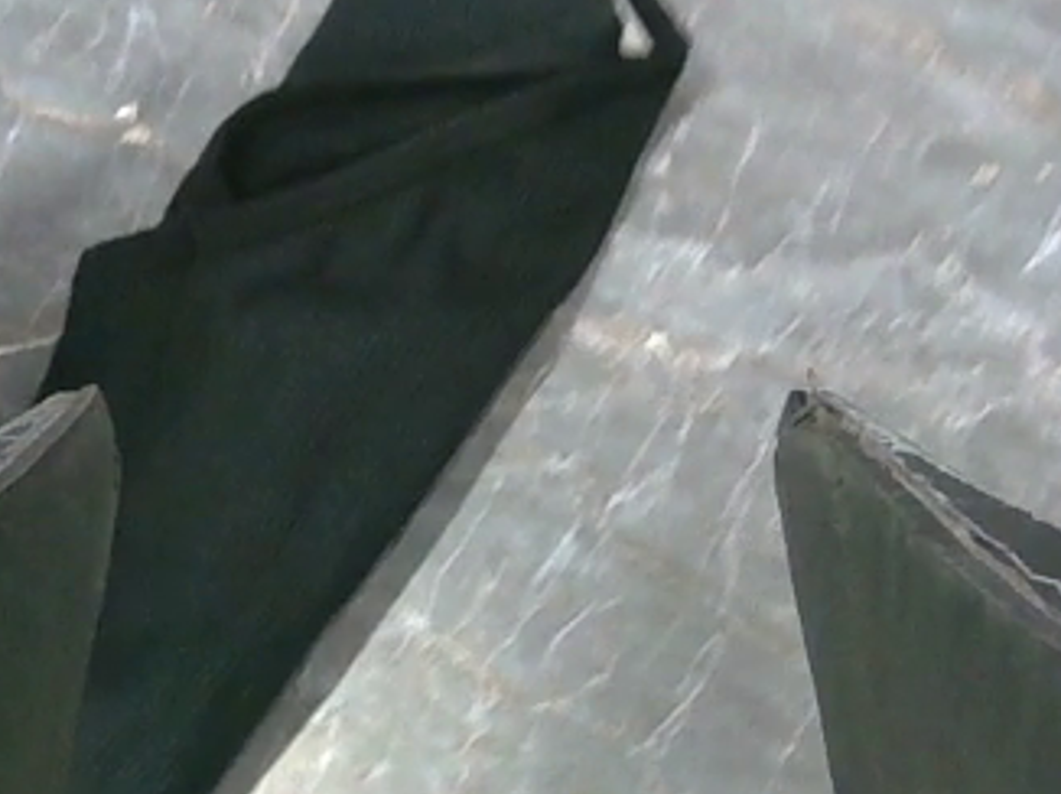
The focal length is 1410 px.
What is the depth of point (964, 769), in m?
0.095
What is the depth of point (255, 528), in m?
0.252
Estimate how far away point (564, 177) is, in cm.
28.7
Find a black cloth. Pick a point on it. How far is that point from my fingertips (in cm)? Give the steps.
Where the fingertips would meet: at (443, 420), depth: about 15.0 cm
Black cloth: at (297, 336), depth: about 26.6 cm
Ahead = object depth - fingertip depth = 26.6 - 15.0 = 11.6 cm
Right of the fingertips: about -2.9 cm
Down from the fingertips: about -0.3 cm
Straight-line distance = sqrt(ahead^2 + right^2 + down^2) = sqrt(11.6^2 + (-2.9)^2 + (-0.3)^2) = 12.0 cm
